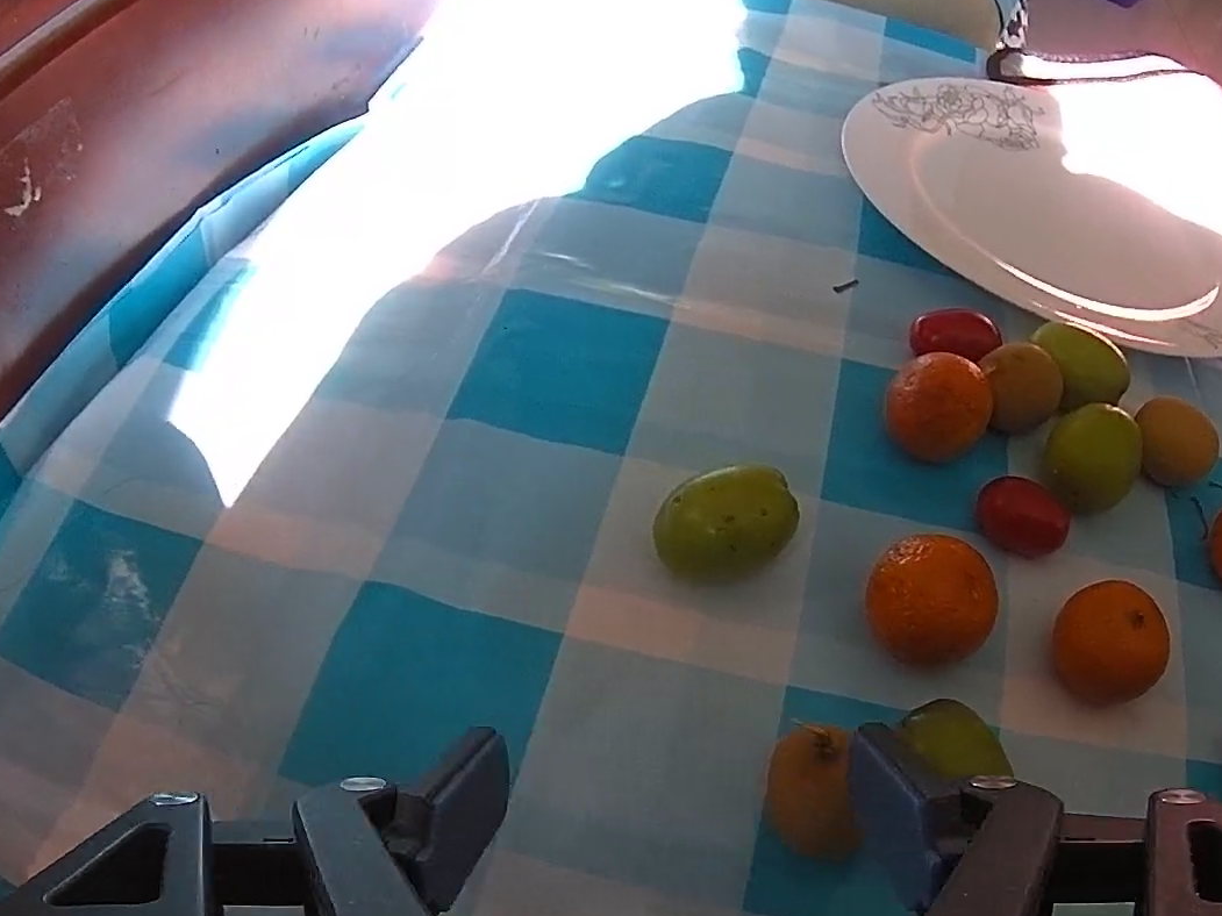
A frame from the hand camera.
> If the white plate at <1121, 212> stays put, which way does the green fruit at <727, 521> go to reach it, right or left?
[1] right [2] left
[1]
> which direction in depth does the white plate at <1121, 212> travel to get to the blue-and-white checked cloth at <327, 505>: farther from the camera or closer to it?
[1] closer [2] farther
[1]
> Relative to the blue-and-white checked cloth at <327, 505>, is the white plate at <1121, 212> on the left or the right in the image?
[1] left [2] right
[2]
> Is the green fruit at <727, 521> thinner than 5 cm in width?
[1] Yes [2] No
[1]
